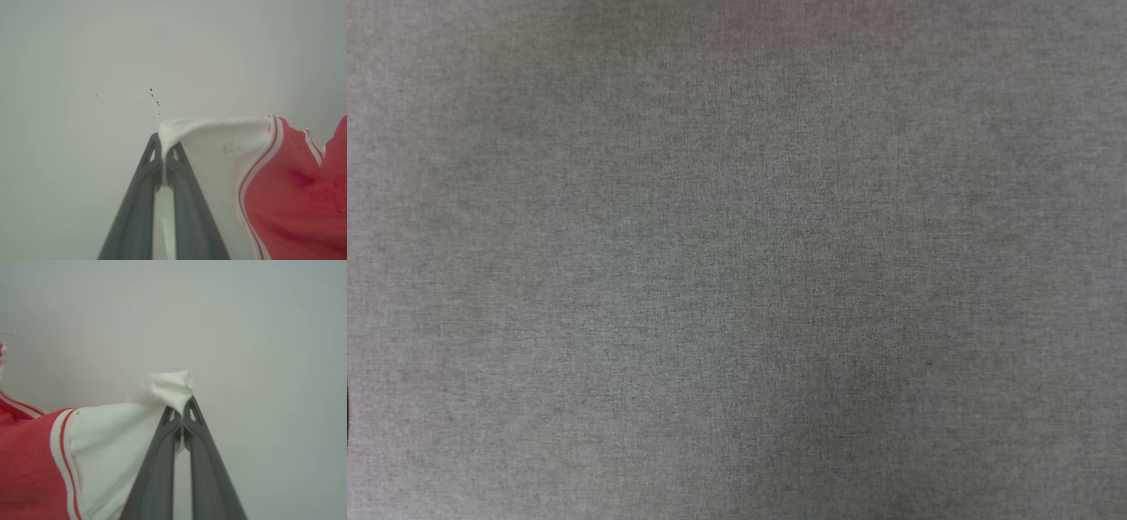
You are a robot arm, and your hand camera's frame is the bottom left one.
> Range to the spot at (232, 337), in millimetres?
about 295mm
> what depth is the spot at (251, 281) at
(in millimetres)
about 273mm
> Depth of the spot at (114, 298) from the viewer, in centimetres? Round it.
about 30cm
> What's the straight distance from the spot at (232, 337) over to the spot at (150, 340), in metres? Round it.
about 0.14m
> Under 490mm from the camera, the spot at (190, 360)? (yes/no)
yes
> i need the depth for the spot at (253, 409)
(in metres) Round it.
about 0.32m
